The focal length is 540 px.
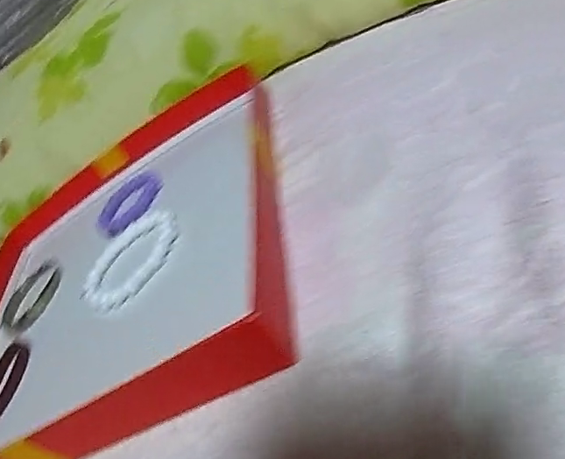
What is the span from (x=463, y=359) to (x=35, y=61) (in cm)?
56.7

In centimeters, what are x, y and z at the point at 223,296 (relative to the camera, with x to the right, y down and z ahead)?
(-2.7, 3.0, 24.3)

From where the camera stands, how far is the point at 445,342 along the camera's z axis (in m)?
0.169

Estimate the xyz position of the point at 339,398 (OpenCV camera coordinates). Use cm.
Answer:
(1.9, 5.7, 17.4)

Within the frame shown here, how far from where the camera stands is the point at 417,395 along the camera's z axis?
159 millimetres

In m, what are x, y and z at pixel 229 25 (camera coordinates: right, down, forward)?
(-0.047, -0.170, 0.423)

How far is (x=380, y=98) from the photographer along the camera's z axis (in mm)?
321

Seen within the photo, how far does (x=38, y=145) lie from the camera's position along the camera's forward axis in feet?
1.567

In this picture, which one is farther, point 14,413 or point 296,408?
point 14,413

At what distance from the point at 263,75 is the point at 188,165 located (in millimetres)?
123

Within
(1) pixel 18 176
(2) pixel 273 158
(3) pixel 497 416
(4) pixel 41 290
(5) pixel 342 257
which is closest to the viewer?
(3) pixel 497 416

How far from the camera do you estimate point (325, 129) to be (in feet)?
1.054

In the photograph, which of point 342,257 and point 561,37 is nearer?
point 342,257

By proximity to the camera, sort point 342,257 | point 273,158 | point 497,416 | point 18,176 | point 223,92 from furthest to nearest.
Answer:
1. point 18,176
2. point 223,92
3. point 273,158
4. point 342,257
5. point 497,416

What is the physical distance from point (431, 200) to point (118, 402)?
0.155 meters

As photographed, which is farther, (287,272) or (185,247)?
(185,247)

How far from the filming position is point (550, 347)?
14.8cm

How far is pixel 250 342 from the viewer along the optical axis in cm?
18.6

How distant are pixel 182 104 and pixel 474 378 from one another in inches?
12.71

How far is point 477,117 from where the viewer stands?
26.2 centimetres

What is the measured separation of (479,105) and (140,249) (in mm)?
208

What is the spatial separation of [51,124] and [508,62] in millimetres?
391

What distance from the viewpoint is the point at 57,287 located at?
0.357 m
